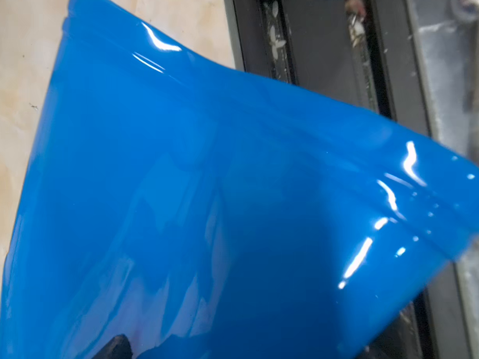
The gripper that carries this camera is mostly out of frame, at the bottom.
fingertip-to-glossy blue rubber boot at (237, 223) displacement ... Right by 0.2 cm, up by 3.6 cm, forward by 2.5 cm.
